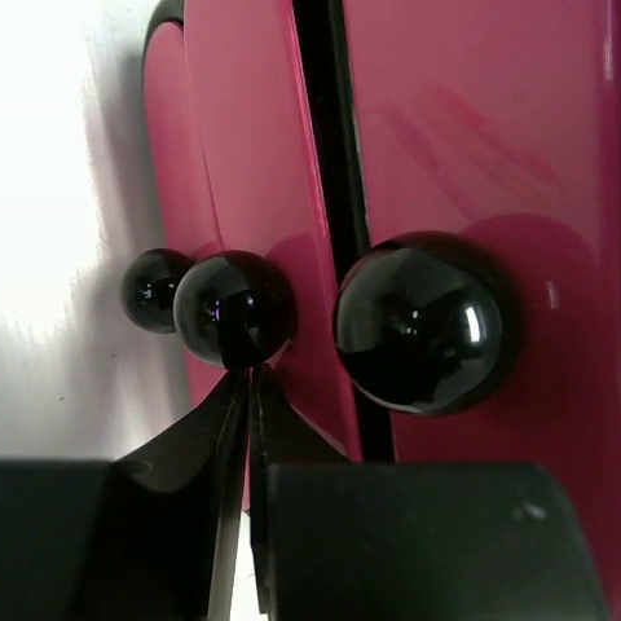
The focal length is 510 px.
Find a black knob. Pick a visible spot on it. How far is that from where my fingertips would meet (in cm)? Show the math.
Where the fingertips would meet: at (250, 374), depth: about 14.9 cm
Black knob: at (428, 317), depth: about 7.6 cm
Forward = object depth - fingertip depth = 7.6 - 14.9 = -7.3 cm
Right of the fingertips: about 3.0 cm
Down from the fingertips: about -1.7 cm
Straight-line distance = sqrt(forward^2 + right^2 + down^2) = sqrt((-7.3)^2 + 3.0^2 + (-1.7)^2) = 8.1 cm
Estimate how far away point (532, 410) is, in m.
0.08
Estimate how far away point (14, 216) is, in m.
0.18
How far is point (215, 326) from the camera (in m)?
0.12
